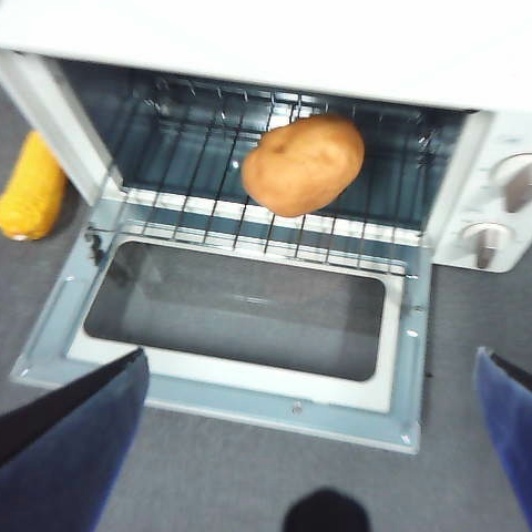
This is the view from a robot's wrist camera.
Gripper pointing at the orange-brown potato with under 4 cm of offset from its axis? Return a boolean.
Answer: True
Gripper pointing at the cream-white oven with under 4 cm of offset from its axis? Return a boolean.
Answer: False
how far to the yellow-orange ball from the fingertips
I need it in cm. A rough figure will do.
Answer: Roughly 40 cm
how much further forward from the jaw tips to the orange-brown potato
I need it in cm. A rough figure will do.
Answer: Roughly 22 cm
How much approach distance remains between the fingertips and the cream-white oven in cm? A rough figure will do.
Answer: Roughly 19 cm
